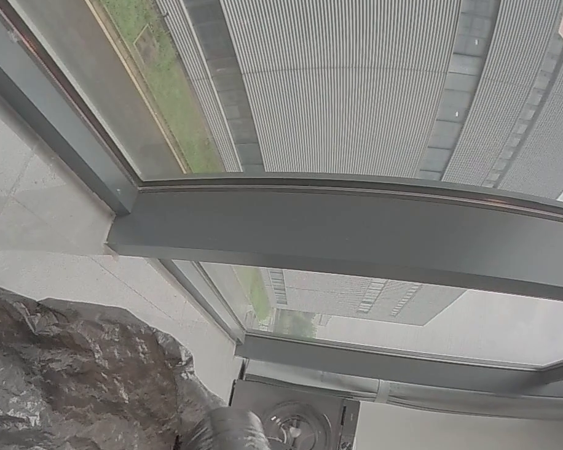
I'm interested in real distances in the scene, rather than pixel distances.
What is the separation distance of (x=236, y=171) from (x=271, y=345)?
140.4cm

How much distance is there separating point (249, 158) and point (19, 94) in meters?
0.41

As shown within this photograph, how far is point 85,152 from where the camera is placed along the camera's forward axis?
464mm

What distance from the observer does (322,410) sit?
5.970ft

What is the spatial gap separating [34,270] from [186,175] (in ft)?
1.11

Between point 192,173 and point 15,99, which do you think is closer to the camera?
point 15,99

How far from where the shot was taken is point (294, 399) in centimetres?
182.8

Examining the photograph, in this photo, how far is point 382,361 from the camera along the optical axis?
182.2 cm

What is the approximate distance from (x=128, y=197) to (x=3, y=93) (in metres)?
0.31

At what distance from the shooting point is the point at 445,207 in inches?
23.34

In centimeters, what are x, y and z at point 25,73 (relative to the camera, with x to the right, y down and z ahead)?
(-32.5, -23.0, 33.2)

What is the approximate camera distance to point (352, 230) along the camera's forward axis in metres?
0.58

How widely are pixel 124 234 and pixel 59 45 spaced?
367mm

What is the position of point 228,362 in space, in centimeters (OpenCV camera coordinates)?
(-26.6, 75.6, 164.9)

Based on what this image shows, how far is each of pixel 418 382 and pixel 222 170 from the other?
1810 millimetres

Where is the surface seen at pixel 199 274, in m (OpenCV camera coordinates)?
(-0.256, 0.156, 0.988)

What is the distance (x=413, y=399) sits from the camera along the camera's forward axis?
6.456 ft

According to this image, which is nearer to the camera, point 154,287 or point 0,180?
point 0,180

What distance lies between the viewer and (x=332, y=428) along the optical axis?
5.831ft

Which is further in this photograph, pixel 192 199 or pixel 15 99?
pixel 192 199

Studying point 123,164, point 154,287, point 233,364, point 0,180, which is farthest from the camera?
point 233,364

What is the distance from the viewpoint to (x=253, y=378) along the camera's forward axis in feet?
6.29

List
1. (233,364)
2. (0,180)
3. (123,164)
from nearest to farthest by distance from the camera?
(0,180)
(123,164)
(233,364)
